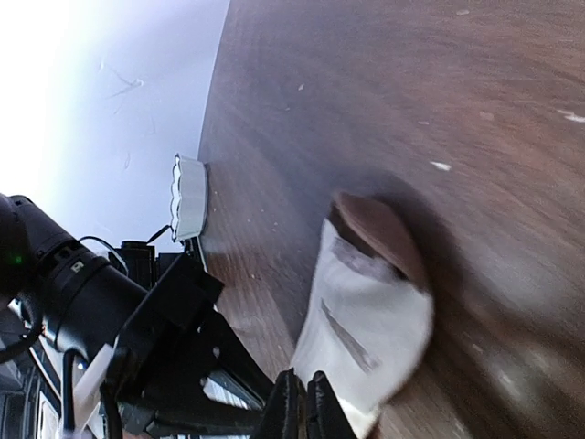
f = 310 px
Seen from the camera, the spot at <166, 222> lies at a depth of 26.5 in.
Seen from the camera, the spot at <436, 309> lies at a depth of 3.7 in.
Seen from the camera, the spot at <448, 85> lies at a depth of 3.5 in.
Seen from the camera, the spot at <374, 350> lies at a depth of 4.4 in.
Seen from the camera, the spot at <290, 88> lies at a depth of 7.9 in.
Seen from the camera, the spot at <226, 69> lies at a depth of 15.4 in.
